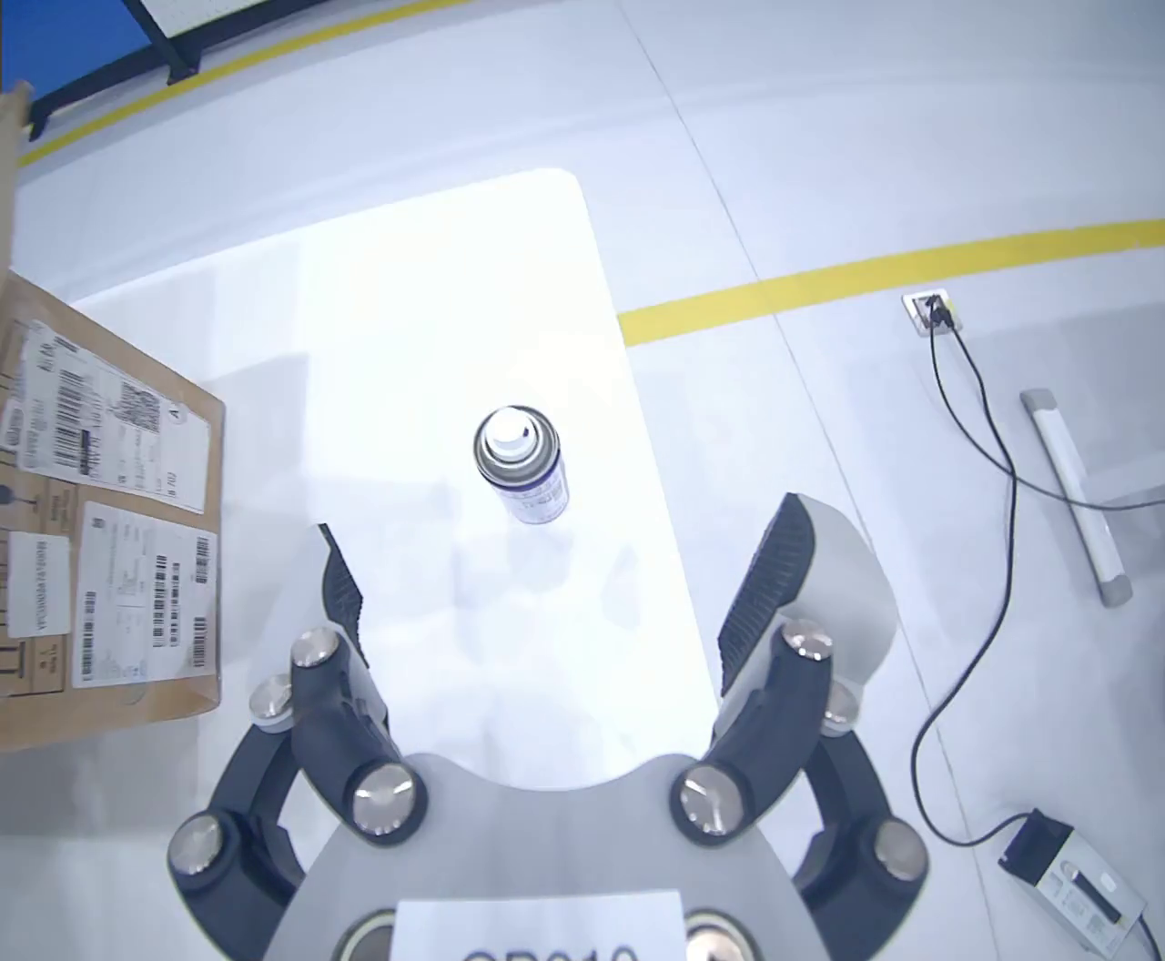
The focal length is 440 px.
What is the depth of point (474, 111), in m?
1.27
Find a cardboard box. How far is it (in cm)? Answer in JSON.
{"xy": [106, 431], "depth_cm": 23.9}
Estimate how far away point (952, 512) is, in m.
0.88
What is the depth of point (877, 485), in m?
0.90
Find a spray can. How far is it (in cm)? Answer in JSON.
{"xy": [515, 441], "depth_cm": 20.9}
